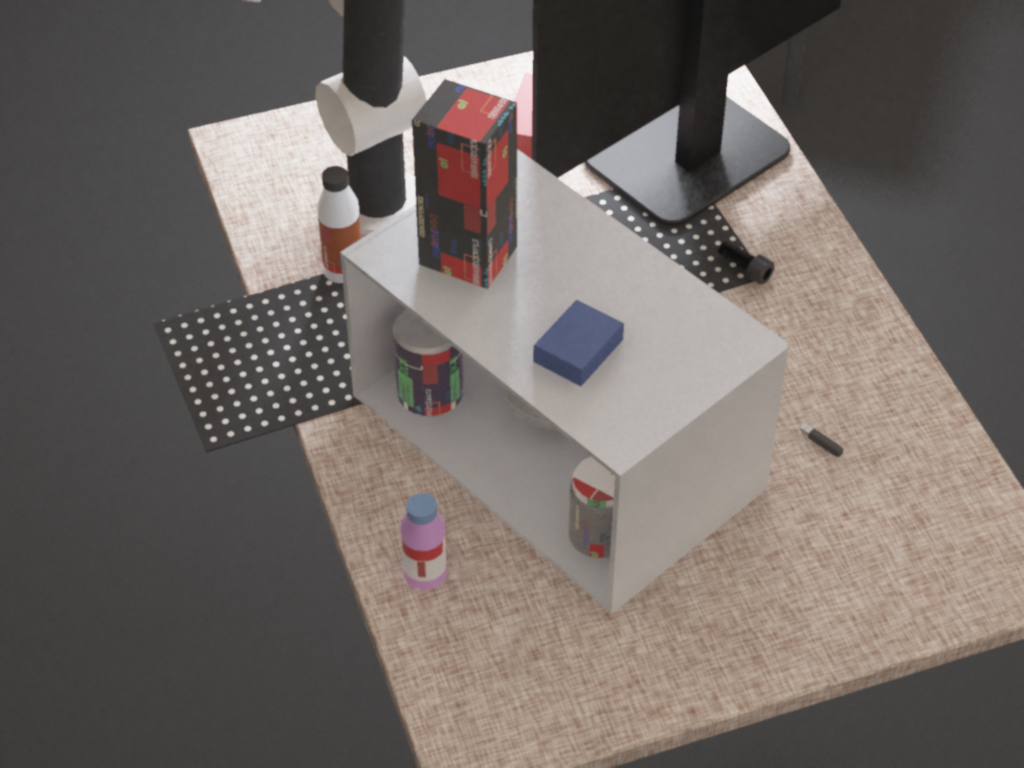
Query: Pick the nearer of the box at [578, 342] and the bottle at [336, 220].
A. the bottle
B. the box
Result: B
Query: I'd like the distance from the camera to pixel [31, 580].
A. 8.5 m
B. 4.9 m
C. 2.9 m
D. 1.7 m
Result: C
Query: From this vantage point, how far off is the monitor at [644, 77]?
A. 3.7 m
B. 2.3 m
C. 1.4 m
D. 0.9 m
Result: B
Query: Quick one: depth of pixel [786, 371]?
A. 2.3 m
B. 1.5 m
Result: A
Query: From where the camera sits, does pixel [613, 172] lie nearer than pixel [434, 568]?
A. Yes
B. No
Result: B
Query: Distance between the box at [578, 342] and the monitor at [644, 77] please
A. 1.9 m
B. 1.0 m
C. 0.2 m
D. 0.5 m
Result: D
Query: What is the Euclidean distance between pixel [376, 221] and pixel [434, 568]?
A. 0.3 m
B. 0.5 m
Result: B
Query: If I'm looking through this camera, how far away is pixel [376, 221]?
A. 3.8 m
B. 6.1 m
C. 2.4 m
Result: C
